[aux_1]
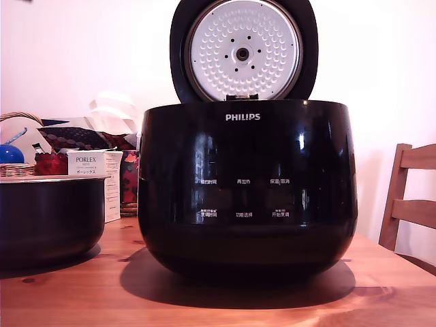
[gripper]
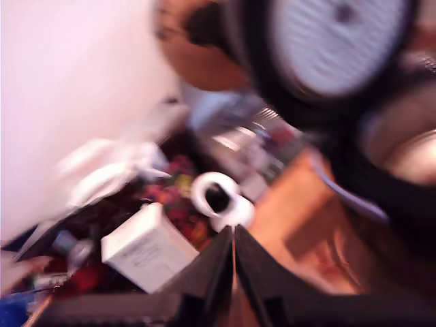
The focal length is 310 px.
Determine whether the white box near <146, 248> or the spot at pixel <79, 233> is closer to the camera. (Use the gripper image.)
white box near <146, 248>
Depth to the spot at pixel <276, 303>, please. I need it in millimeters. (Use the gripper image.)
63
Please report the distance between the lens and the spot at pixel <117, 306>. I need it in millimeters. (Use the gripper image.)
56
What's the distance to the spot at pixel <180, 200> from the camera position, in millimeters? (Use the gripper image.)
496
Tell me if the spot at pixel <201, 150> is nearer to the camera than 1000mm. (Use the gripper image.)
yes
